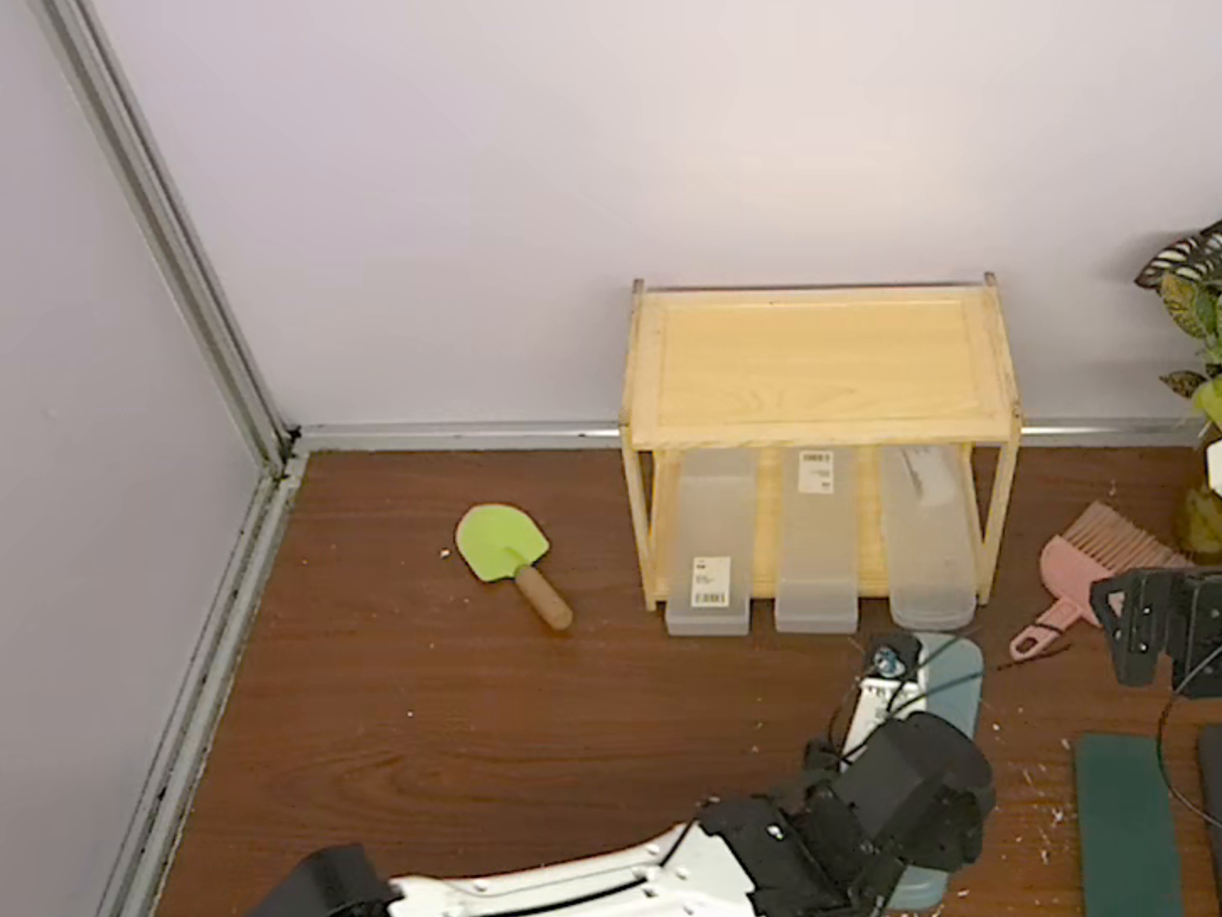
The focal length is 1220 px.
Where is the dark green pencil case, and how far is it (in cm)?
(1131, 884), 90.3 cm
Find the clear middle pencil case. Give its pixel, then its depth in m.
(816, 493), 1.134 m
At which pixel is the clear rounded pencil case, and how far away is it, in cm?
(927, 494), 114.6 cm
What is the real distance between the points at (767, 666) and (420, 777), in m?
0.30
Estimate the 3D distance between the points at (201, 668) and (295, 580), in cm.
11.7
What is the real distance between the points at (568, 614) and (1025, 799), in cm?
41.7
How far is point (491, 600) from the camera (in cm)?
111.3
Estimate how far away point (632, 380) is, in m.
0.97
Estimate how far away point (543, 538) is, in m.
1.15
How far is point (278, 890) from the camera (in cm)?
47.5
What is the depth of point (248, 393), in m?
1.19
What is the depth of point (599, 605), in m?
1.08
